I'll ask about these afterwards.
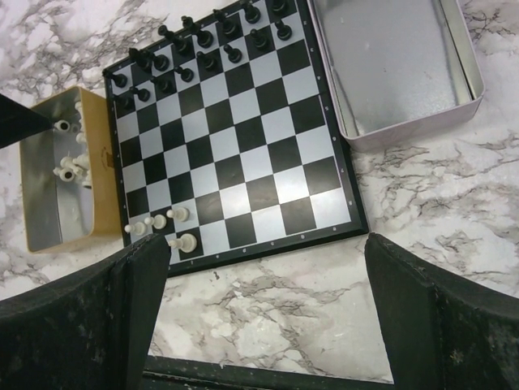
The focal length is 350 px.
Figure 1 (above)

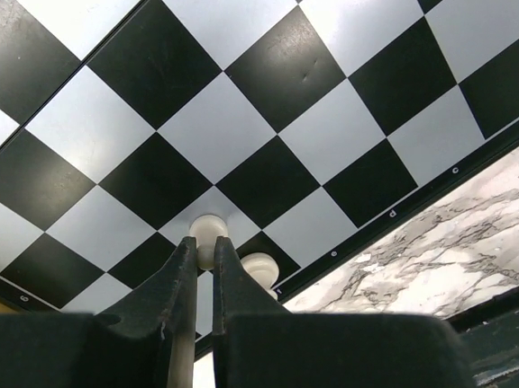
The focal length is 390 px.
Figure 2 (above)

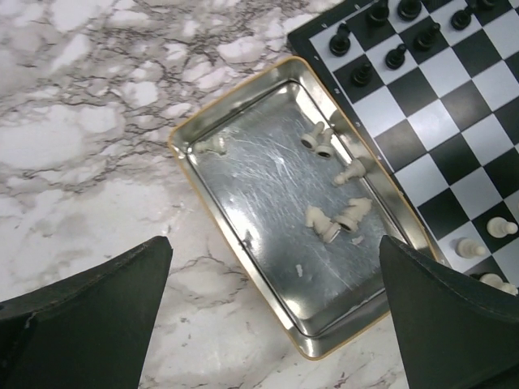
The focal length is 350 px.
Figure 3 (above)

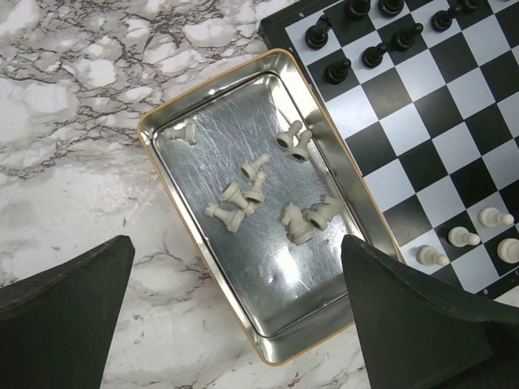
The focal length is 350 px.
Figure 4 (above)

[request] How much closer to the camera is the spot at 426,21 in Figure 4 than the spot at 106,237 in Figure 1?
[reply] 0.150 m
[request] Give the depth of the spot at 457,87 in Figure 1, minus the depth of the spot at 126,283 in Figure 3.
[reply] 0.192 m
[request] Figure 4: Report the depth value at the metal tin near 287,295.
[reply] 0.280 m
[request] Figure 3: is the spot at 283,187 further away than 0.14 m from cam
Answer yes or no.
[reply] Yes
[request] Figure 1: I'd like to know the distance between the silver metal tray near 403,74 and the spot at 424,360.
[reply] 0.300 m
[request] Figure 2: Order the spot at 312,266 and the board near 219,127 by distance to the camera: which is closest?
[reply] The board near 219,127
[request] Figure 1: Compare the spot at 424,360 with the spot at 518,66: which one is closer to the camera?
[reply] The spot at 424,360
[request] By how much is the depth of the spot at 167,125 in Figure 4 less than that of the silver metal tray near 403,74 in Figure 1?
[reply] 0.058 m
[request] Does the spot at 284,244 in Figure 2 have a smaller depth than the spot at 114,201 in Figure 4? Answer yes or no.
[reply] Yes
